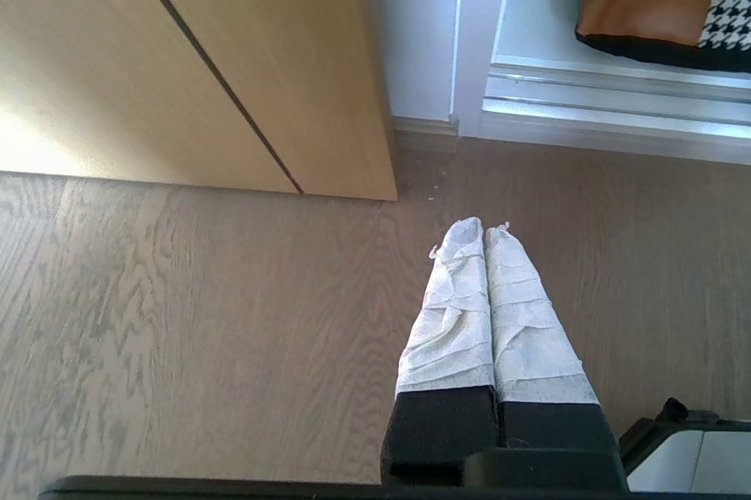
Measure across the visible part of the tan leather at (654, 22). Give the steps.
Physical span ≈ 18.3 cm
Opposite edges: (578, 22), (704, 22)
Span in pixels = 704 - 578 = 126 px
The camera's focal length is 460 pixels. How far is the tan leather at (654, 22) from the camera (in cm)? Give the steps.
Depth = focal length × physical span / span in pixels = 460 × 18.3 / 126 = 66.8 cm
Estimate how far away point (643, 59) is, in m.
0.70
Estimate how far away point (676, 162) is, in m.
0.79
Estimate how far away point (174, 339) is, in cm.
69.4
